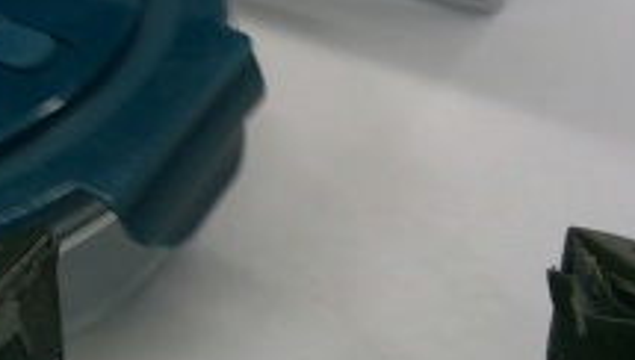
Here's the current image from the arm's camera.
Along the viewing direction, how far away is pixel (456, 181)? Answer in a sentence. The image puts pixel (456, 181) at a depth of 0.206 meters.
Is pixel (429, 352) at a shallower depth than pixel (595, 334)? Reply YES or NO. NO
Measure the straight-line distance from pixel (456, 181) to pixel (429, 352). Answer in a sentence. The straight-line distance between pixel (456, 181) and pixel (429, 352) is 0.059 meters.
